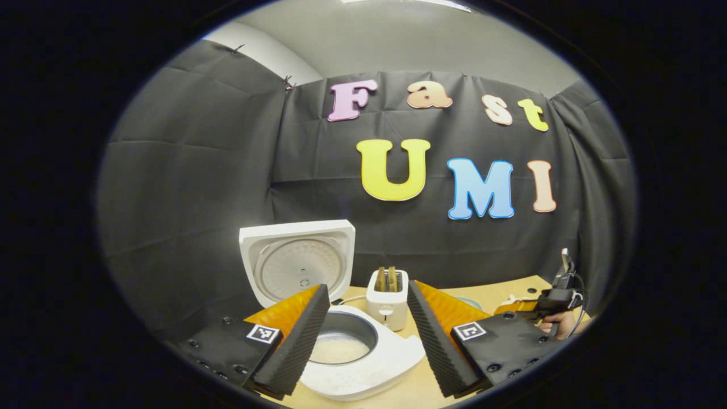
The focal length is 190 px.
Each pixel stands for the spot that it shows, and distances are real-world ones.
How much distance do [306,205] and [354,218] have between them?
276mm

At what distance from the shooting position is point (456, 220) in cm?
77.8

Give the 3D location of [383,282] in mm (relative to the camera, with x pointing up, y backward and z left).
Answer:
(-293, -574, -63)

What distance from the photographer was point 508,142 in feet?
2.25

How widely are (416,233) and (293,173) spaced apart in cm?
74.6

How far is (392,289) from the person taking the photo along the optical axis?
53.8 centimetres

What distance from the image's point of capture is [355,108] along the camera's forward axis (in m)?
0.88

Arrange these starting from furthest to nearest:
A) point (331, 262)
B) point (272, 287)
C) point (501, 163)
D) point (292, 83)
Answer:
point (292, 83) → point (501, 163) → point (331, 262) → point (272, 287)

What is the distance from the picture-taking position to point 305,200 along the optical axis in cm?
93.4

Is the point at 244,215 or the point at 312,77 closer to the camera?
the point at 244,215

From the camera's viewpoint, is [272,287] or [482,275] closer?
[272,287]

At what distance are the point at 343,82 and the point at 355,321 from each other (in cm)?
136.4

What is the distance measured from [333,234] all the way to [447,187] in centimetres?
63.2

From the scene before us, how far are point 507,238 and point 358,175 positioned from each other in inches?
33.85

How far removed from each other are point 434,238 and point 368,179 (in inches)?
17.94

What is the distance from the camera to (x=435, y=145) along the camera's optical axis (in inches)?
31.27

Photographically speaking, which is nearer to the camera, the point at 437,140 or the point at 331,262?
the point at 331,262

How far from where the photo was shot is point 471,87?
0.70 m

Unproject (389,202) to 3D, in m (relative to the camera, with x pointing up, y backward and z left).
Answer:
(0.028, -0.848, -0.119)

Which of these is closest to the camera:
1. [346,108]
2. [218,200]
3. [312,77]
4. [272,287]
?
[272,287]

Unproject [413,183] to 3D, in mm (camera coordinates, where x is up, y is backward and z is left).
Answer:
(131, -821, -228)

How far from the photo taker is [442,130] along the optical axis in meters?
0.78

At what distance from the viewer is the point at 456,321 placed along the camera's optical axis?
0.07 m
